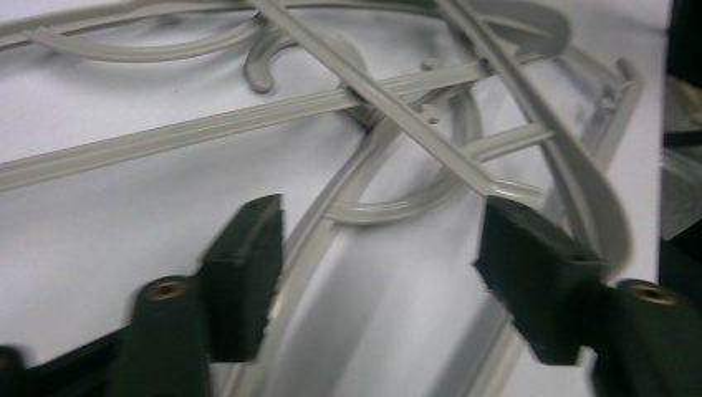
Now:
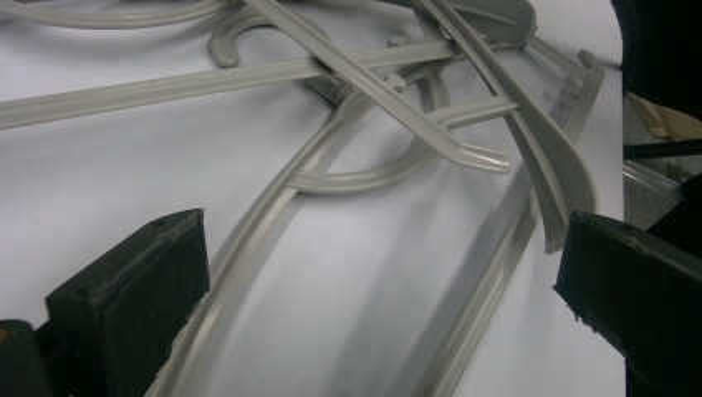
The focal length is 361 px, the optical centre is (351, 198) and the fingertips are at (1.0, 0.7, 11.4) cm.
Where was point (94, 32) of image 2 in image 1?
[136, 61]
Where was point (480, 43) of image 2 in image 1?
[514, 64]
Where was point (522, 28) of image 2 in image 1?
[558, 44]
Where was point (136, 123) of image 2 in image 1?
[180, 154]
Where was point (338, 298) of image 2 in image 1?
[372, 326]
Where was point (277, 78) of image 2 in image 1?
[315, 111]
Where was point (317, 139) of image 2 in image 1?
[352, 168]
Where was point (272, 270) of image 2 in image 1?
[310, 300]
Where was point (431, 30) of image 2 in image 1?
[462, 46]
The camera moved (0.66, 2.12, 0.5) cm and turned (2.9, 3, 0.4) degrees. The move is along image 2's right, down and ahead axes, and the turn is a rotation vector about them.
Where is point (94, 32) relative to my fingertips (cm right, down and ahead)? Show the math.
Same point in image 1: (136, 61)
Lens distortion: small
Without the rotation = (136, 61) rotated by (-2.9, -3, -0.4) degrees = (113, 79)
Shift in y = 79 - 32 = 47 px
Pixels from centre = 79 - 198 = -119 px
Depth = (focal length × move down - pixels from centre × move ahead) / shift = (361 × 2.12 - (-119) × 0.5) / 47 = (765.32 - (-59.5)) / 47 = 824.82 / 47 = 17.5 cm
Right of the camera ≈ -12.6 cm
Down from the camera ≈ -8.2 cm
Offset = (right, down, depth) - fingertips = (-12.6, -8.2, 17.5) - (1.0, 0.7, 11.4) = (-13.6, -8.9, 6.1) cm
Between the fingers? no
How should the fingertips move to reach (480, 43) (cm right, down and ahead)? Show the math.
Same point in image 1: (514, 64)
Lens distortion: small
Without the rotation = (514, 64) rotated by (-2.9, -3, -0.4) degrees = (488, 86)
Shift in y = 86 - 43 = 43 px
Pixels from centre = 86 - 198 = -112 px
Depth = (focal length × move down - pixels from centre × move ahead) / shift = (361 × 2.12 - (-112) × 0.5) / 43 = (765.32 - (-56)) / 43 = 821.32 / 43 = 19.1 cm
Right of the camera = (x - centre x) × depth / focal length = (480 - 351) × 19.1 / 361 = 6.8 cm
Down from the camera = (y - centre y) × depth / focal length = (43 - 198) × 19.1 / 361 = -8.2 cm
Offset = (right, down, depth) - fingertips = (6.8, -8.2, 19.1) - (1.0, 0.7, 11.4) = (5.8, -8.9, 7.7) cm
Between the fingers? no
